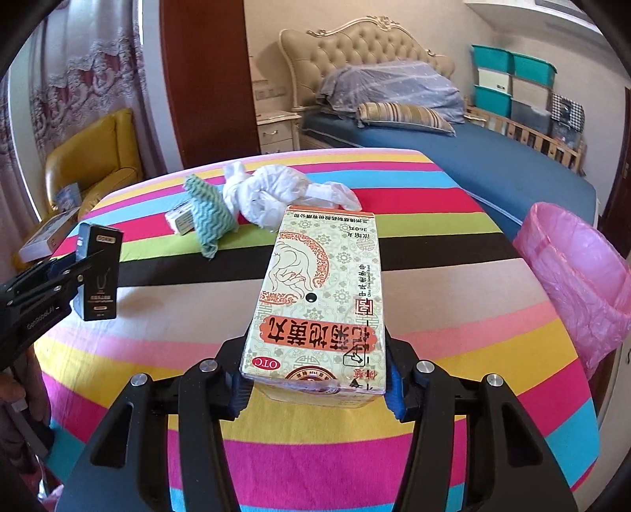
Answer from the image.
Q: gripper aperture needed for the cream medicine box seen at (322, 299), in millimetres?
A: 51 mm
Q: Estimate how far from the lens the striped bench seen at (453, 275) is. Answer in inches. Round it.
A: 8 in
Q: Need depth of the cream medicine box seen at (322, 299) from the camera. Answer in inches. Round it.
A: 4 in
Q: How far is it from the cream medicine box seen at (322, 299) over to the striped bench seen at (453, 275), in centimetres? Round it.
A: 15 cm
